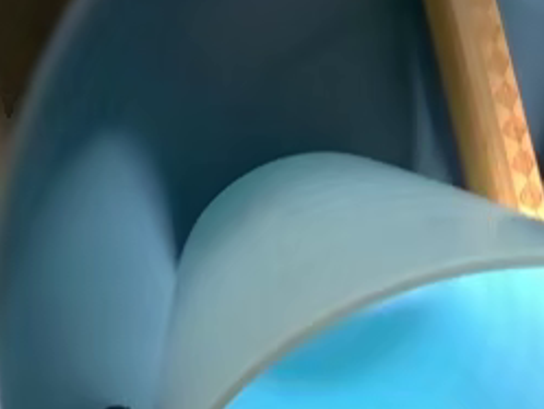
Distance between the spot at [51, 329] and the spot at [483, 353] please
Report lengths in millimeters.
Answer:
79 mm
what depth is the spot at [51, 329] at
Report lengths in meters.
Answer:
0.116 m
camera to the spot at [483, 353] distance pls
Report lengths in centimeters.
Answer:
14.0 cm
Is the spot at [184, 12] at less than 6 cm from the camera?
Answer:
nope
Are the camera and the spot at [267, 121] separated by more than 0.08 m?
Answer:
yep
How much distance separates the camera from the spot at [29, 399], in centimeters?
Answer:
10.9 cm
